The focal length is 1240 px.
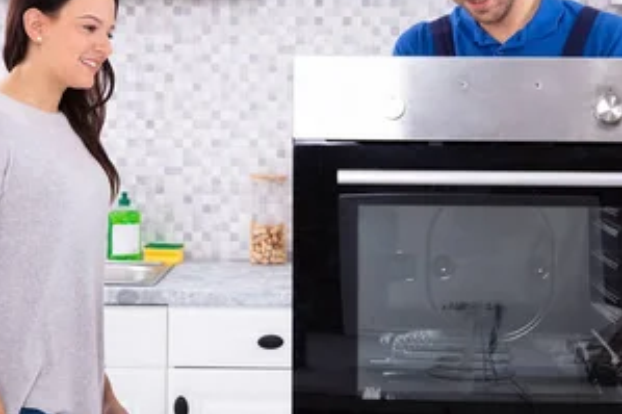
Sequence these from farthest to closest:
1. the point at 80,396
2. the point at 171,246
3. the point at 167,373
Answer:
the point at 171,246, the point at 167,373, the point at 80,396

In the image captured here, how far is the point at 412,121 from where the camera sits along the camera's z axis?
1378mm

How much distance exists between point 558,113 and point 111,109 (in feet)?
7.06

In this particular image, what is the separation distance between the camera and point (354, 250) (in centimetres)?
140

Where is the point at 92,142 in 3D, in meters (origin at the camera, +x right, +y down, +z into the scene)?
(-0.36, -0.11, 2.07)

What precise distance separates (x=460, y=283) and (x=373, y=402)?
6.6 inches

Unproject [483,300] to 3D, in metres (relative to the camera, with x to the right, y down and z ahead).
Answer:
(0.20, 0.11, 1.42)

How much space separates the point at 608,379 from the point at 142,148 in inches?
84.4

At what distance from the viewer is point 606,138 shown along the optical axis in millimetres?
1371

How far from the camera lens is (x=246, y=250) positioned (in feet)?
11.1

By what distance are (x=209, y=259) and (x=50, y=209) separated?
4.85 feet

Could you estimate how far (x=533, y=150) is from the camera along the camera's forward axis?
54.4 inches

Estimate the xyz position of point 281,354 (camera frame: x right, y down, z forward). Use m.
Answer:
(-0.06, 0.33, 2.79)

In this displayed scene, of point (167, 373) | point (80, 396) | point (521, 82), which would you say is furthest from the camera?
point (167, 373)

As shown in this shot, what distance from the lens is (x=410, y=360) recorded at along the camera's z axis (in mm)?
1413

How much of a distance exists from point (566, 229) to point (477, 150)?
14 cm

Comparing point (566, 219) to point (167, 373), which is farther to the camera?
point (167, 373)

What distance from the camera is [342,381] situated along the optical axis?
4.61ft

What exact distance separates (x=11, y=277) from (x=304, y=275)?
2.11 ft

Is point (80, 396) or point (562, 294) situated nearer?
point (562, 294)

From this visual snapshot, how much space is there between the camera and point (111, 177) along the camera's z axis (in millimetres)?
2073

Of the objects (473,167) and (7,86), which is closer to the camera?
(473,167)

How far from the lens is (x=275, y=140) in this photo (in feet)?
11.0
